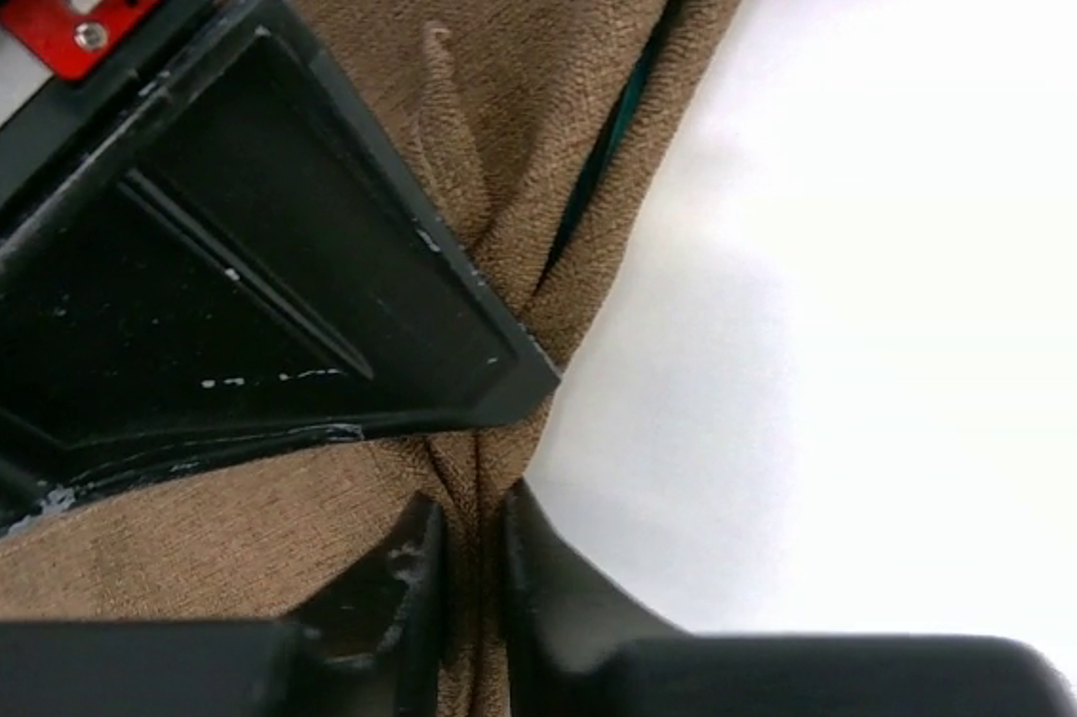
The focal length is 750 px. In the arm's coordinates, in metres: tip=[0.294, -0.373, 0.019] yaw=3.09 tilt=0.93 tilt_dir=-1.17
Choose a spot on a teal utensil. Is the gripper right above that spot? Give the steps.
Teal utensil: at (606, 149)
Spot straight below the gripper: (470, 492)
Offset right in the picture ≈ 0.029 m
Offset up in the picture ≈ 0.063 m
Picture right, in the arm's axes = (cos(yaw), sin(yaw)) = (cos(3.09), sin(3.09)) = (-0.999, 0.052)
Picture up, in the arm's axes = (-sin(yaw), cos(yaw)) = (-0.052, -0.999)
Move = offset right · picture right + offset up · picture up = 0.029 · (-0.999, 0.052) + 0.063 · (-0.052, -0.999) = (-0.032, -0.061) m
New position = tip + move = (0.294, -0.373) + (-0.032, -0.061) = (0.262, -0.434) m
Length of the move = √((-0.032)² + (-0.061)²) = 0.069 m
Lined up (within 0.02 m)? 0.069 ≥ 0.02, so no
